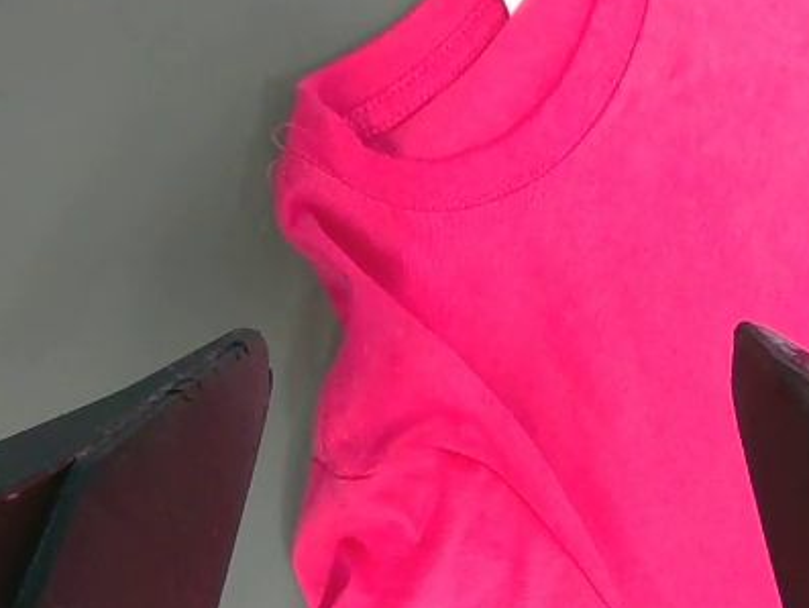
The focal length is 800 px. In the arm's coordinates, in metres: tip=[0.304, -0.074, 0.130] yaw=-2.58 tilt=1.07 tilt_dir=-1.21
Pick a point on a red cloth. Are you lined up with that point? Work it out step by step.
Red cloth: pixel (803, 90)
Where the gripper would land if it went straight down: (393, 356)
Offset right in the picture: about 0.163 m
Offset up in the picture: about 0.105 m
Picture right, in the arm's axes = (cos(yaw), sin(yaw)) = (cos(-2.58), sin(-2.58)) = (-0.846, -0.533)
Picture up, in the arm's axes = (-sin(yaw), cos(yaw)) = (0.533, -0.846)
Move = offset right * picture right + offset up * picture up = 0.163 * (-0.846, -0.533) + 0.105 * (0.533, -0.846) = (-0.082, -0.176) m
New position = tip + move = (0.304, -0.074) + (-0.082, -0.176) = (0.222, -0.250) m
Distance to move = sqrt((-0.082)^2 + (-0.176)^2) = 0.194 m
Lined up (within 0.02 m)? 0.194 >= 0.02, so no
